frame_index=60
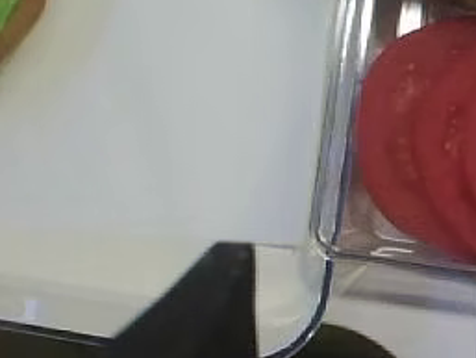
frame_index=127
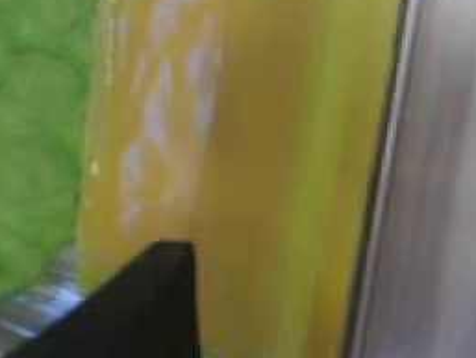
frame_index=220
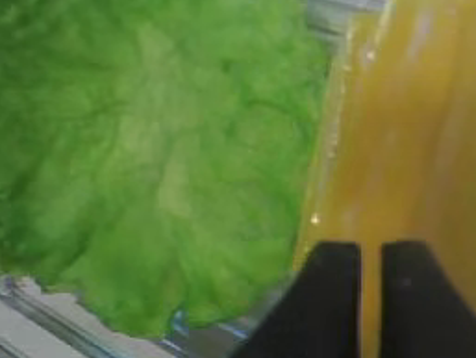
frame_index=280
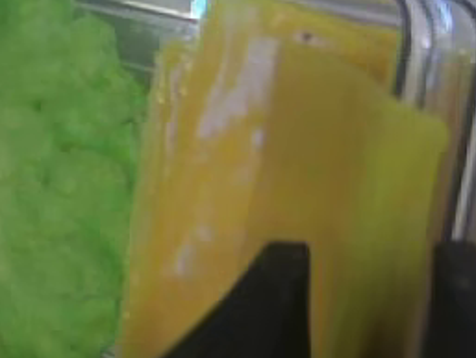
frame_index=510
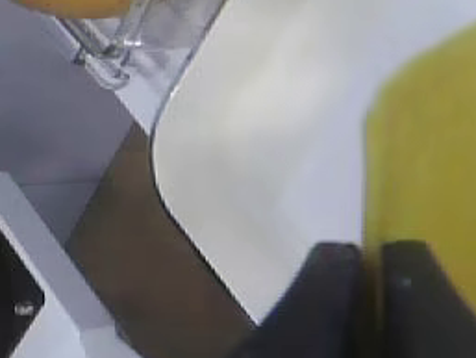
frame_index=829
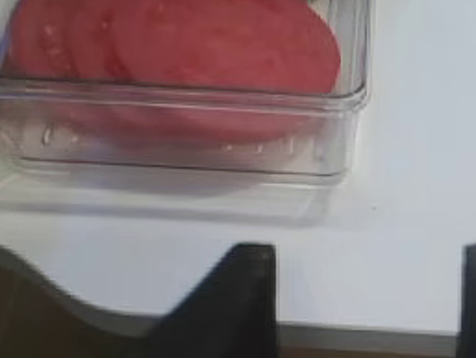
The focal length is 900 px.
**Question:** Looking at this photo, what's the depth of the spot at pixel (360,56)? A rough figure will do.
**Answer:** Around 31 centimetres

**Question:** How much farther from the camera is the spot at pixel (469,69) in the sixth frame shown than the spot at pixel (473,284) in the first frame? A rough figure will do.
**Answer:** 5 centimetres

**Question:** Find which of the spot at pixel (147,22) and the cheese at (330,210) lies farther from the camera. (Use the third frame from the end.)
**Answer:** The spot at pixel (147,22)

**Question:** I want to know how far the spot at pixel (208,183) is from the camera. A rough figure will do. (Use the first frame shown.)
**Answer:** Around 34 centimetres

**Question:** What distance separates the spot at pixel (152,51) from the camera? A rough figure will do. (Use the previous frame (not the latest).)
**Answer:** Around 35 centimetres

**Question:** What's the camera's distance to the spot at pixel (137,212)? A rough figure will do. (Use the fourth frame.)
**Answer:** Around 21 centimetres

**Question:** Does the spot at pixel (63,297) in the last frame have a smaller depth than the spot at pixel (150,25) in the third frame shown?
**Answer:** No

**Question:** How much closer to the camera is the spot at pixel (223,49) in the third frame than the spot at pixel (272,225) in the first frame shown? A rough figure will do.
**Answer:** 8 centimetres

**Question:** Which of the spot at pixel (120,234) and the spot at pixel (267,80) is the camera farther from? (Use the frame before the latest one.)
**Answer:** The spot at pixel (120,234)

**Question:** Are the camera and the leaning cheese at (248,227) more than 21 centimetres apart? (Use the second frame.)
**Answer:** No

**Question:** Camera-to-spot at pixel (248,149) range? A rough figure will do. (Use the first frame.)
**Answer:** Around 34 centimetres

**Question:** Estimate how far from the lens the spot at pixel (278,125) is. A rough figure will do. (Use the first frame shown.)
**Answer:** Around 34 centimetres

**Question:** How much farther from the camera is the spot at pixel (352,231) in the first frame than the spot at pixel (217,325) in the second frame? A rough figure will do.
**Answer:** 13 centimetres

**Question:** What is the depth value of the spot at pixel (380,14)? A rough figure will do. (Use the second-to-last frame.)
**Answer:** Around 29 centimetres

